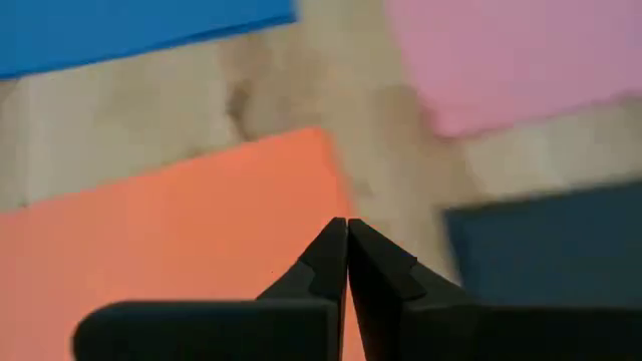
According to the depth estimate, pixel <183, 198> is 195 millimetres from the camera.
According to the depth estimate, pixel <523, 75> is 203 millimetres from the camera.
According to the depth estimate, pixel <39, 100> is 225 millimetres from the camera.
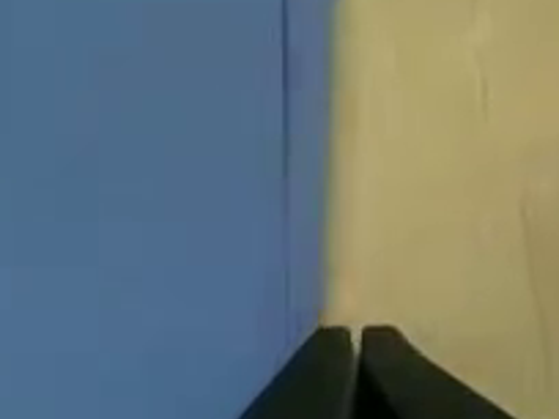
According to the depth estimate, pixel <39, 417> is 117 millimetres from the camera.
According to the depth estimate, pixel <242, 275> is 118 millimetres from the camera.
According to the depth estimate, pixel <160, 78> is 131 millimetres from the camera.
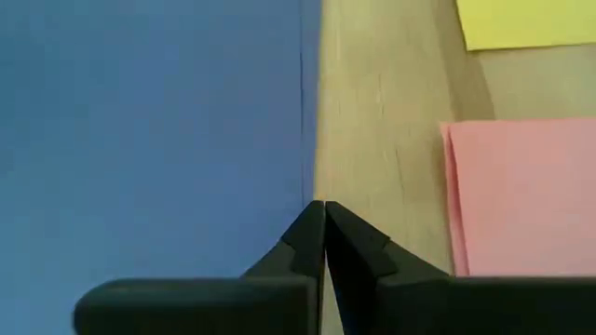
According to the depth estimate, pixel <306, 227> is 81 millimetres from the camera.
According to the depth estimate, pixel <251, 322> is 35 millimetres from the camera.
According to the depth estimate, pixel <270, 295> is 33 millimetres from the camera.
